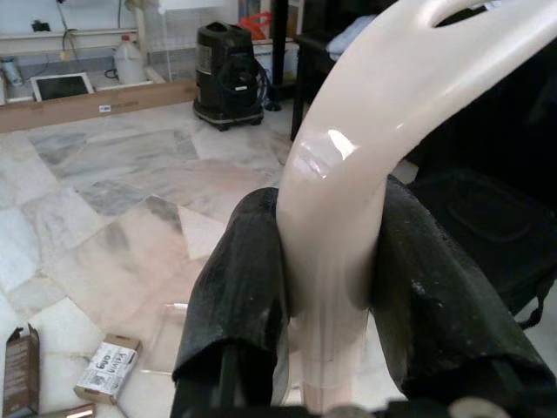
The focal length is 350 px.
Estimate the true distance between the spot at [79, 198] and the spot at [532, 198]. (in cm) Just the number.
141
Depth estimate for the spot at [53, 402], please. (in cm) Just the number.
71
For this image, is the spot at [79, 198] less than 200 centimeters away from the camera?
yep
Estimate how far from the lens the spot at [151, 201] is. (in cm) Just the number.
119
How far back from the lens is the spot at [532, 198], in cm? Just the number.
102
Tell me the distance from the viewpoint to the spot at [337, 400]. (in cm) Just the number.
11
